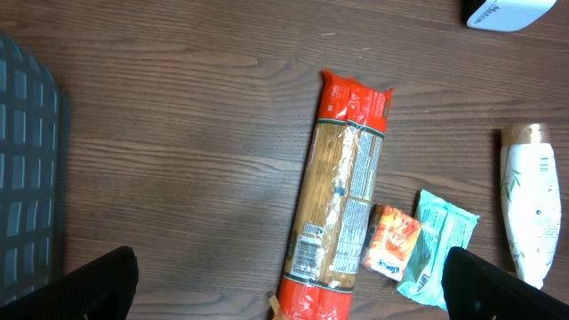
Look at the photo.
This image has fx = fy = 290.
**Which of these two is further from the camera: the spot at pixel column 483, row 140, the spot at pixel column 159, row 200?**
spot at pixel column 483, row 140

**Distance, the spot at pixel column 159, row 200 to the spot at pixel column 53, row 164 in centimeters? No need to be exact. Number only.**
11

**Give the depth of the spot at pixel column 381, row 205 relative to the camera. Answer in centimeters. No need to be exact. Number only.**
35

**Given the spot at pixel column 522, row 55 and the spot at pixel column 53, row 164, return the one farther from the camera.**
spot at pixel column 522, row 55

